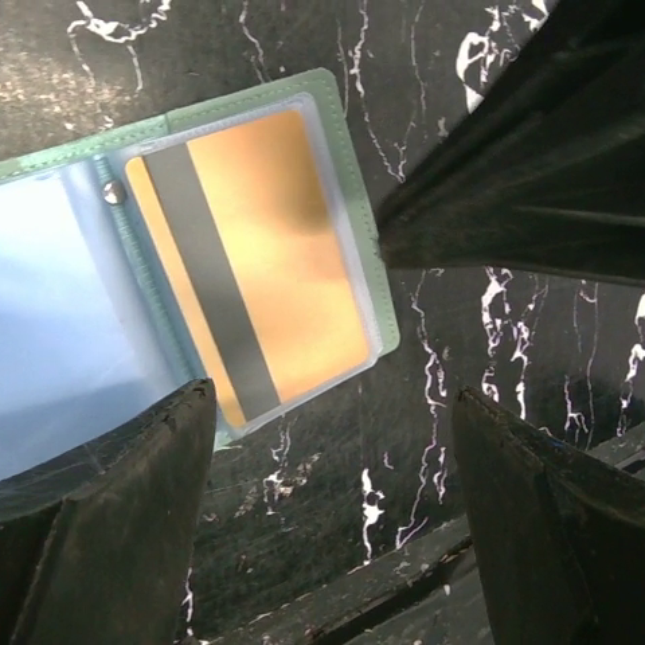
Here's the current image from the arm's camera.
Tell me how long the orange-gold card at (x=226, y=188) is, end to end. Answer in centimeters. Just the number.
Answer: 8.6
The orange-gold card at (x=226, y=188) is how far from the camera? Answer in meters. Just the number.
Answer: 0.166
